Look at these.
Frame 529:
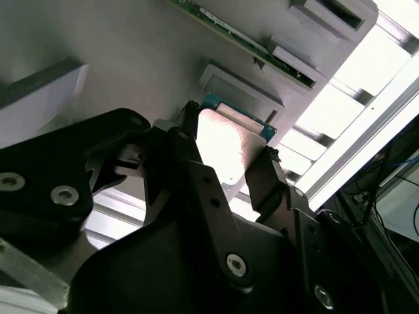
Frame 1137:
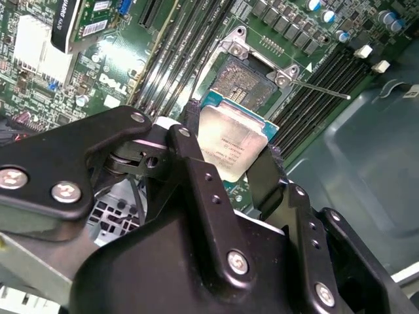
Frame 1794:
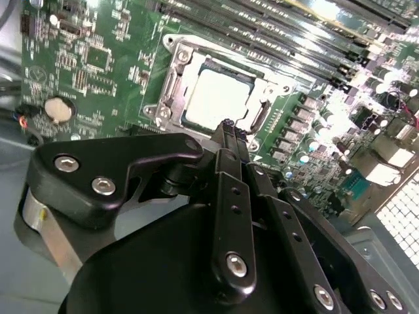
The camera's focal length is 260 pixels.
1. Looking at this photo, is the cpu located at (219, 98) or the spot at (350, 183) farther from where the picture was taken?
spot at (350, 183)
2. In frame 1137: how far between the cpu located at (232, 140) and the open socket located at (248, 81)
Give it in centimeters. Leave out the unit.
10.1
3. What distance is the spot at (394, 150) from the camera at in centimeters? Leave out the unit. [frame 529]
112.1
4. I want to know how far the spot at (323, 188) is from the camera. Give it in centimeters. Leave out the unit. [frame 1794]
25.6
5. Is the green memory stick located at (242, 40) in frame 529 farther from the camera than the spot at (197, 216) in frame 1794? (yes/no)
Yes.
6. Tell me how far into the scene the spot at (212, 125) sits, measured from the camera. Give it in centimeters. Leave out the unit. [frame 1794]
20.8
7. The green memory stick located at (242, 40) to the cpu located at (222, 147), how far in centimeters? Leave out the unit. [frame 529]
6.0
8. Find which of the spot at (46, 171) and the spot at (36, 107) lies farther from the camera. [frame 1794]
spot at (36, 107)
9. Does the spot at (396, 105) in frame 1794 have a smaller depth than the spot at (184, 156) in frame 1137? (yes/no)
No.
